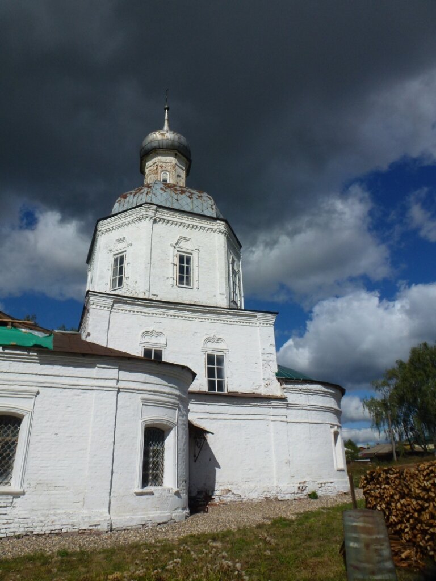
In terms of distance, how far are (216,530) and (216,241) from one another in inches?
490

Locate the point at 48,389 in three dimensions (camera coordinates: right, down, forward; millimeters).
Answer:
(-4035, 2359, 9930)

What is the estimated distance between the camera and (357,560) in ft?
18.4

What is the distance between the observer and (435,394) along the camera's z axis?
108ft

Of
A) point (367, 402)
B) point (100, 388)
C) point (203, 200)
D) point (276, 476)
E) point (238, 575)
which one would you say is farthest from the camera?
point (367, 402)

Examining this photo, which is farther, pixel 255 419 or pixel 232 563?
pixel 255 419

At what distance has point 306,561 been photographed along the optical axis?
689 centimetres

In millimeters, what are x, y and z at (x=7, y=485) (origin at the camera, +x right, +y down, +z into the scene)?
(-4524, 4195, 8945)

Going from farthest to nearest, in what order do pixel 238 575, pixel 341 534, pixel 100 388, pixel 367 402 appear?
pixel 367 402
pixel 100 388
pixel 341 534
pixel 238 575

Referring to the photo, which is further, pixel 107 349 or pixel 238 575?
pixel 107 349

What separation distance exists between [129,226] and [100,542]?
43.0 ft

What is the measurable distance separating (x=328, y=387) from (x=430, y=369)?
20756 mm

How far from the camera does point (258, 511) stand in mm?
12398

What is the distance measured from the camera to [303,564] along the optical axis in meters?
6.74

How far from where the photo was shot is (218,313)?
17094mm

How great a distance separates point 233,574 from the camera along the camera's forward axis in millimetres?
6152

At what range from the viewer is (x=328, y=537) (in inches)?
340

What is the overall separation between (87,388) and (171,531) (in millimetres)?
3822

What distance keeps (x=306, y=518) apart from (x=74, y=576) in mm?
6764

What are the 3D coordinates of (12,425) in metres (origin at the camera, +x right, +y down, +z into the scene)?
(-4.68, 3.07, 9.48)

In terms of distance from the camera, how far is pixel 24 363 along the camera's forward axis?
389 inches

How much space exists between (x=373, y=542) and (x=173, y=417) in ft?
22.2

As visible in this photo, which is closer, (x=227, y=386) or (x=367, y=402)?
(x=227, y=386)
